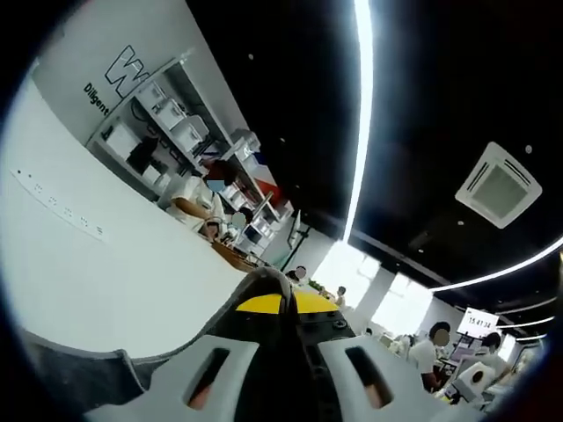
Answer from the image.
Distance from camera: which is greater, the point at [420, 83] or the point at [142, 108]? the point at [142, 108]
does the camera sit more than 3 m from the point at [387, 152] nope
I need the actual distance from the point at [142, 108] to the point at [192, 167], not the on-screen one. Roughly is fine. 1.1 m
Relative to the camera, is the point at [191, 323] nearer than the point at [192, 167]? yep
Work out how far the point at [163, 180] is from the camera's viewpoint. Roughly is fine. 2.0 m
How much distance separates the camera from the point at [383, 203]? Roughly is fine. 3.2 m
